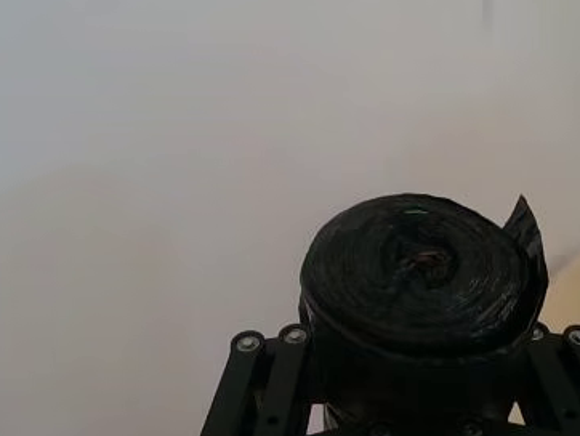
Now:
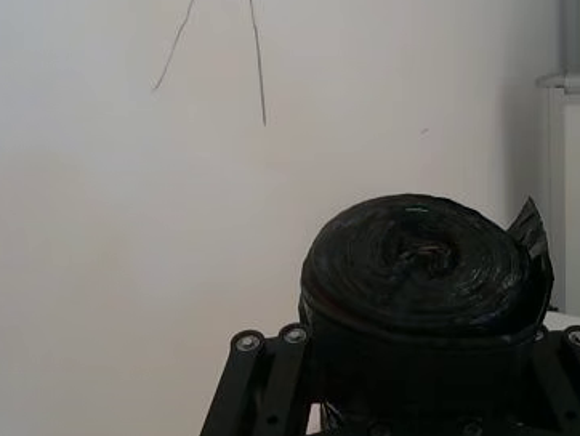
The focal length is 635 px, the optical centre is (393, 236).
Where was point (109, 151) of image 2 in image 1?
[382, 28]
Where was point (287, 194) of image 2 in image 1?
[500, 94]
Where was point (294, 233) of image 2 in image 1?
[501, 130]
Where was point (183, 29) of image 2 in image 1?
out of view
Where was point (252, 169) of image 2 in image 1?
[477, 64]
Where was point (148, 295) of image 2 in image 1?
[393, 156]
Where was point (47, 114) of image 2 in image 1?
out of view
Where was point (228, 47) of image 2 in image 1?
out of view
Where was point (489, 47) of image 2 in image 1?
out of view
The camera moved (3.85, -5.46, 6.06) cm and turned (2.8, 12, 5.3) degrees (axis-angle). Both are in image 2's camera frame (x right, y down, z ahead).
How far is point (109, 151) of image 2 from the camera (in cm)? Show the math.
Same point in image 1: (382, 28)
Lens distortion: small
With the camera's turn undone = (382, 28) rotated by (-2.8, -12, -5.3) degrees = (230, 65)
Parallax in x = 230 - 109 = 121 px
Pixels from centre = 230 - 393 = -163 px
Depth = (focal length × move right - pixels from centre × move ahead) / parallax = (635 × 3.85 - (-163) × 6.06) / 121 = (2444.75 - (-987.78)) / 121 = 3432.53 / 121 = 28.4 cm
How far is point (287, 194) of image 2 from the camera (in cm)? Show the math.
Same point in image 1: (500, 94)
Lens distortion: small
With the camera's turn undone = (500, 94) rotated by (-2.8, -12, -5.3) degrees = (354, 125)
Parallax in y = 125 - 194 = -69 px
Pixels from centre = 125 - 236 = -111 px
Depth = (focal length × move down - pixels from centre × move ahead) / parallax = (635 × (-5.46) - (-111) × 6.06) / (-69) = (-3467.1 - (-672.66)) / (-69) = -2794.44 / (-69) = 40.5 cm
